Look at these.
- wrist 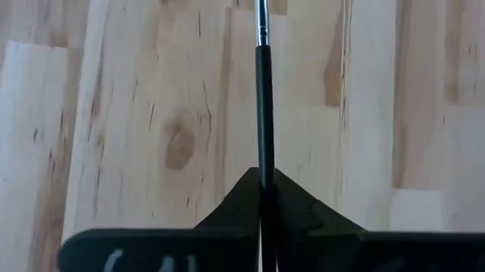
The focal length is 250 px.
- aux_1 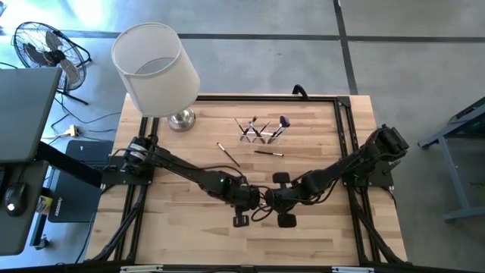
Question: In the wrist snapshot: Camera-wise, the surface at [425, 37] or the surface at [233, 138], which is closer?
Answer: the surface at [233, 138]

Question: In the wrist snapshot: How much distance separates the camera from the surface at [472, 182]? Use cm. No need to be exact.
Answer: 19cm

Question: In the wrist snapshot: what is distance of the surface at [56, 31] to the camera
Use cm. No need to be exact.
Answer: 15cm

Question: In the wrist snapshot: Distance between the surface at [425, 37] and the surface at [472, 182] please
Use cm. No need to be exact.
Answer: 12cm

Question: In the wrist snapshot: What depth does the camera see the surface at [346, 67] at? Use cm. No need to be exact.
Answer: 18cm

